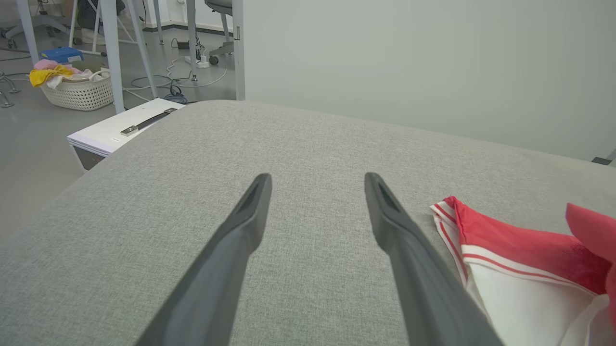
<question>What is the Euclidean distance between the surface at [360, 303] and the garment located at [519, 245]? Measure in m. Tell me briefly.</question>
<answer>Around 0.188 m, point to point.</answer>
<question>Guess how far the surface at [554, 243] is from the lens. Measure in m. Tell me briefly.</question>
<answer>Roughly 0.244 m from the viewpoint.</answer>
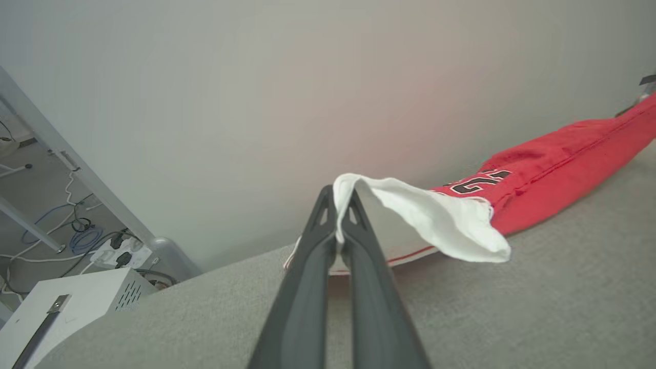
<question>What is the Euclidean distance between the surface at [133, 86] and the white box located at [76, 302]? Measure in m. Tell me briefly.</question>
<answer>Around 0.500 m, point to point.</answer>
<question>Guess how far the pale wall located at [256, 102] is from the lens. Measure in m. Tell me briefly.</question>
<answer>Roughly 0.360 m from the viewpoint.</answer>
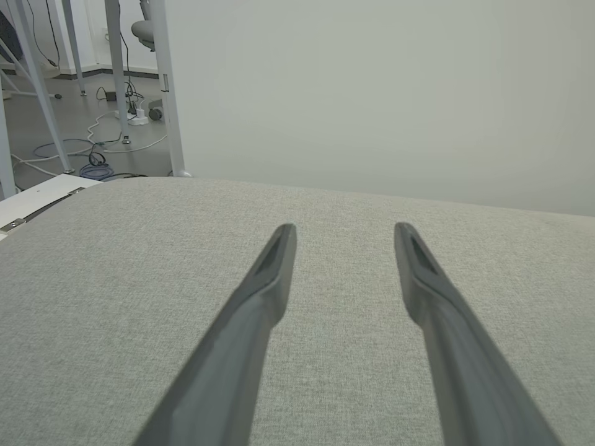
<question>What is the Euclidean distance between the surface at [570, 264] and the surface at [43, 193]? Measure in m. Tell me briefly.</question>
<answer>Around 1.050 m, point to point.</answer>
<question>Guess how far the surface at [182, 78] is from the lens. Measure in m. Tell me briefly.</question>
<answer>Roughly 0.625 m from the viewpoint.</answer>
